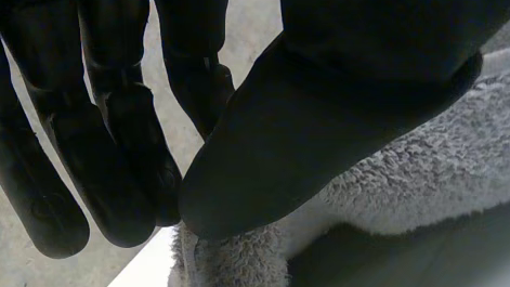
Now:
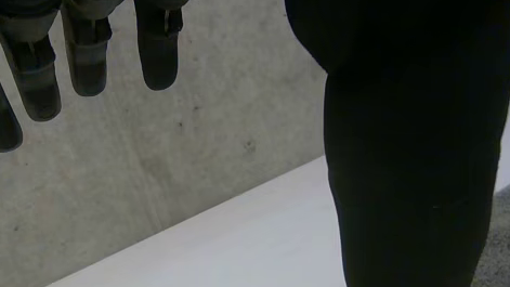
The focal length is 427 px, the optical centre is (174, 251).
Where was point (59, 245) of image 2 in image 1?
[68, 284]
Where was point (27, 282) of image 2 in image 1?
out of view
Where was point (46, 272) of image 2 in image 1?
out of view
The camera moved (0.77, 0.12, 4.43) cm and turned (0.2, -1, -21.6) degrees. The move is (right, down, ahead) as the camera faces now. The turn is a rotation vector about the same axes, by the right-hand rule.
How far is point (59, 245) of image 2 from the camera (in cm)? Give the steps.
In image 1: (68, 284)
Lens distortion: small
Without the rotation = (68, 284) rotated by (-0.2, 1, 21.6) degrees = (71, 246)
Shift in x = 71 - 59 = 12 px
Pixels from centre = 71 - 174 = -103 px
Depth = (focal length * move right - pixels from centre * move ahead) / shift = (427 * 0.77 - (-103) * 4.43) / 12 = (328.79 - (-456.29)) / 12 = 785.08 / 12 = 65.4 cm
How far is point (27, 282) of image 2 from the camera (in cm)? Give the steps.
In image 1: out of view, so can't triangulate
Depth ~ 65.2 cm
